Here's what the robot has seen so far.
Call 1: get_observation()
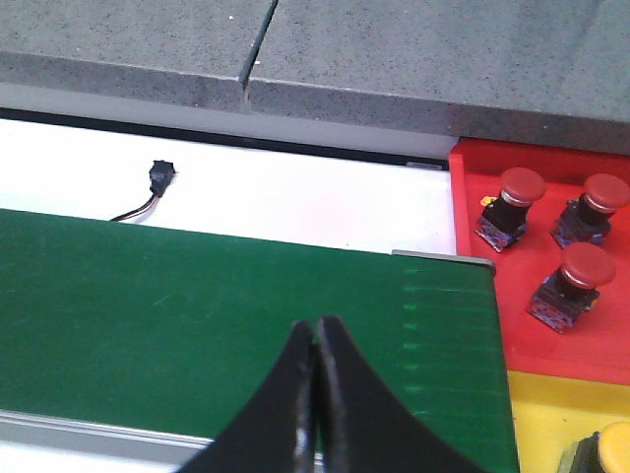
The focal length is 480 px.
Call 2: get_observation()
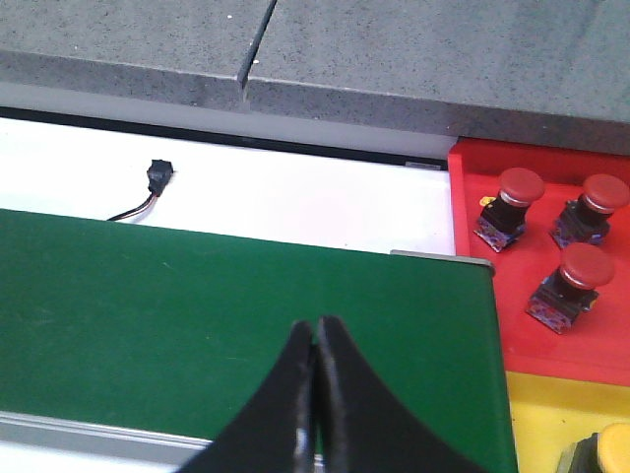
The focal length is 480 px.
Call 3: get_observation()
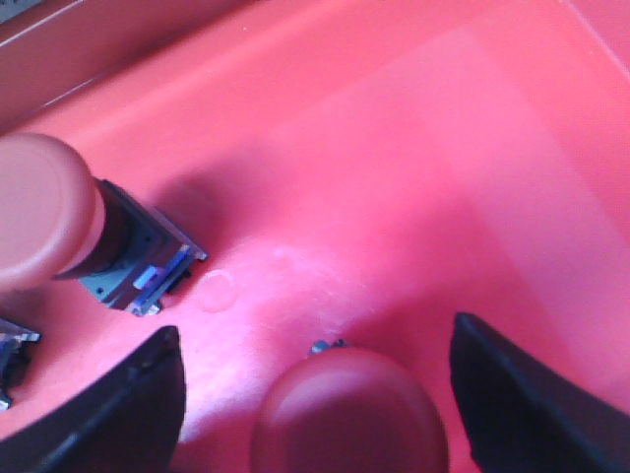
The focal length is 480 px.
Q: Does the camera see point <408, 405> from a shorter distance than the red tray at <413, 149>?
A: yes
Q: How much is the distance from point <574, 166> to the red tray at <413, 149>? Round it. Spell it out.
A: five centimetres
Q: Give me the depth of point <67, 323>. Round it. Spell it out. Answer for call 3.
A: eighteen centimetres
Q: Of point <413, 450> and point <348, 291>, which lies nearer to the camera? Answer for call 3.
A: point <413, 450>
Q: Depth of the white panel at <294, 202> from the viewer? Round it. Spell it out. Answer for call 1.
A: forty-nine centimetres
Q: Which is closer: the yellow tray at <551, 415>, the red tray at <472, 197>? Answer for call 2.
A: the yellow tray
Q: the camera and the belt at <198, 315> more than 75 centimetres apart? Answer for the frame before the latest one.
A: no
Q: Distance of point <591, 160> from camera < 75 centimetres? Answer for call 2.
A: yes
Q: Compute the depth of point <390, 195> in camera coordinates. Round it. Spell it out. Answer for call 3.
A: eighteen centimetres
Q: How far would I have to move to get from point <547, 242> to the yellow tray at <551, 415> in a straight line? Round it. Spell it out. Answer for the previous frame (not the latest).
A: seventeen centimetres
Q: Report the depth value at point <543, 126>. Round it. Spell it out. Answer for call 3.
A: seventeen centimetres
